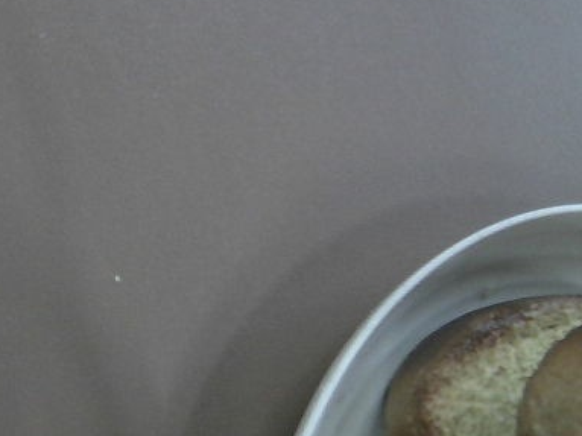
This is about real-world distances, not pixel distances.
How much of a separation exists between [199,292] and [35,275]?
0.130 feet

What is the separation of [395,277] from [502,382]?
39mm

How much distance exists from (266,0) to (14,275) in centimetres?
9.9

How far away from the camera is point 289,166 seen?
19.0cm

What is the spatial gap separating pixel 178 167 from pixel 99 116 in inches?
0.90

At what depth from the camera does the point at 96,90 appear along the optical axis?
17.1 cm

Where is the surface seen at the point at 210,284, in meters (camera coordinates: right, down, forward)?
(-0.020, 0.017, 0.175)

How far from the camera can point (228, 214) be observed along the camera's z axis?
0.592ft

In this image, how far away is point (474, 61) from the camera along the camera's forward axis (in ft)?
0.727

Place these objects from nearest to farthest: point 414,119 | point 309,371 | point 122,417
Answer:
point 122,417 → point 309,371 → point 414,119

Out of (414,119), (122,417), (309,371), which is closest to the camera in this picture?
(122,417)

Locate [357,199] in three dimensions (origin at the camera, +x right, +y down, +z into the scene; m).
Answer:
(0.018, -0.005, 0.197)

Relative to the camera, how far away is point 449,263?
18.6cm

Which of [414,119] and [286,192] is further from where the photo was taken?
[414,119]

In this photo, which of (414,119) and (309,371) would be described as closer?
(309,371)

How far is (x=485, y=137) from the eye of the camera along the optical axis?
219 millimetres

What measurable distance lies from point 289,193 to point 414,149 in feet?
0.137

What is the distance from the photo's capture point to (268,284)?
182 mm

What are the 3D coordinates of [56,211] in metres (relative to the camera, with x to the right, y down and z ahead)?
(-0.055, -0.002, 0.162)

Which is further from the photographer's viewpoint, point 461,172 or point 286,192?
point 461,172

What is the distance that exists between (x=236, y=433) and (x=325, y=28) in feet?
0.369

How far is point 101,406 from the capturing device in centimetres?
15.9

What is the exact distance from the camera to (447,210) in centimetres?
20.8
